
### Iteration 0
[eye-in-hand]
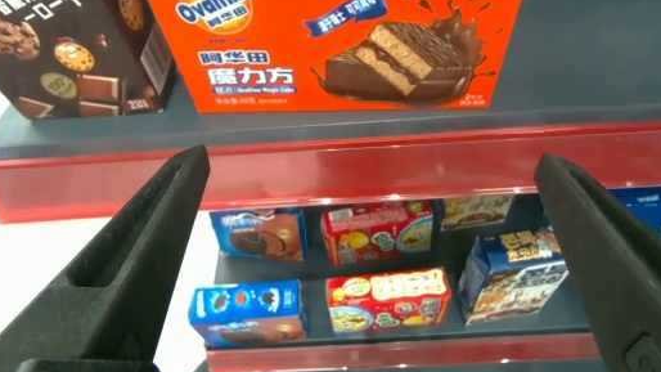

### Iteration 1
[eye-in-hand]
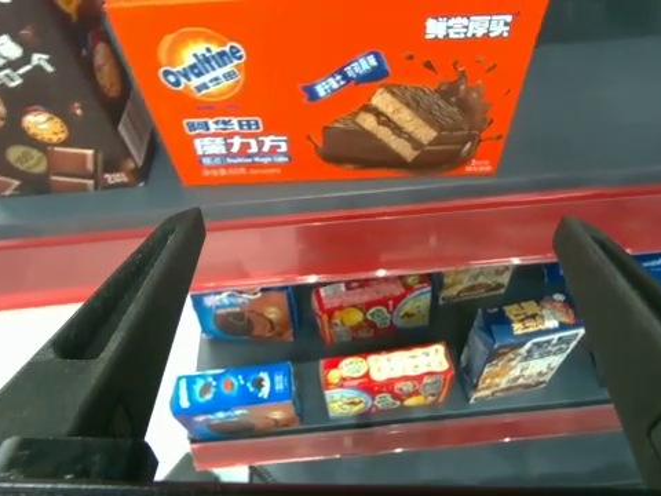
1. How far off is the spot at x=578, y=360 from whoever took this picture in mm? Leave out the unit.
538
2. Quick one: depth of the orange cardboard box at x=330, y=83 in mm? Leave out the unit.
191
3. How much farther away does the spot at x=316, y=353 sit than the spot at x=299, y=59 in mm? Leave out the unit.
395
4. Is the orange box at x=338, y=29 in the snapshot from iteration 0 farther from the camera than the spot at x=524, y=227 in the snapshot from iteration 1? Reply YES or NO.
NO.
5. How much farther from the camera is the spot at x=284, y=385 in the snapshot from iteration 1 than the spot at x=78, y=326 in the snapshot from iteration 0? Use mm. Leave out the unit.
403
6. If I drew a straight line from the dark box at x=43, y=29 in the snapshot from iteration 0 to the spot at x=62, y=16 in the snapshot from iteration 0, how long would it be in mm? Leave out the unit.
14
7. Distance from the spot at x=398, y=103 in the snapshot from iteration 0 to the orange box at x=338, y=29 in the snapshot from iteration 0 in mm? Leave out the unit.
54
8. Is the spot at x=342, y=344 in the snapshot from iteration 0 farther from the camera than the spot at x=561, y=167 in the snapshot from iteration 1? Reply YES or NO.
YES.
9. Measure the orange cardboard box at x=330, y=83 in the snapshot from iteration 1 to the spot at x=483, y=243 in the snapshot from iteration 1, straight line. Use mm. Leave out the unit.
112
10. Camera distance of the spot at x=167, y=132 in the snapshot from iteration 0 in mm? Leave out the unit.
233
